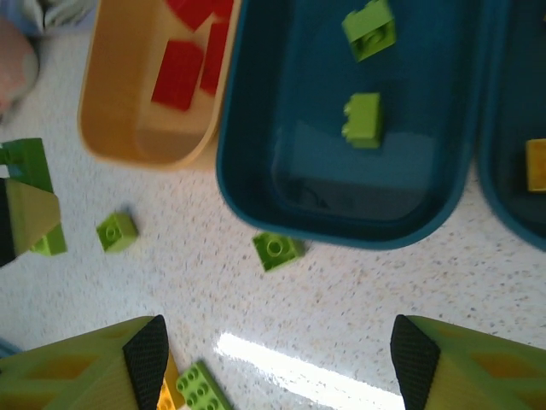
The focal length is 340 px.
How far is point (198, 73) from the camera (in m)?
0.333
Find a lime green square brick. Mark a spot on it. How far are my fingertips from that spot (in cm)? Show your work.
Where the fingertips would meet: pixel (279, 332), depth ~ 9.3 cm
Lime green square brick: pixel (363, 130), depth ~ 23.6 cm
Ahead = object depth - fingertip depth = 23.6 - 9.3 = 14.3 cm
Right of the fingertips ~ 6.1 cm
Down from the fingertips ~ -9.0 cm
Straight-line distance = sqrt(ahead**2 + right**2 + down**2) = sqrt(14.3**2 + 6.1**2 + (-9.0)**2) = 18.0 cm
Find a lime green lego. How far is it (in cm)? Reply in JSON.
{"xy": [370, 32], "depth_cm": 24.1}
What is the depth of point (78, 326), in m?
0.387
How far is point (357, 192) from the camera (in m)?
0.265
